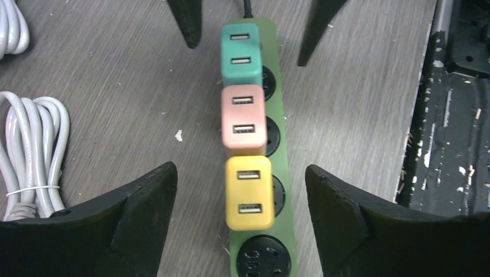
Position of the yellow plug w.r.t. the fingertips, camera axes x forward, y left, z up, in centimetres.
(-1.8, -0.6, -2.1)
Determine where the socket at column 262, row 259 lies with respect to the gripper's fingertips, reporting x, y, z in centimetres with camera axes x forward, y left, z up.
(1.7, -1.4, -6.2)
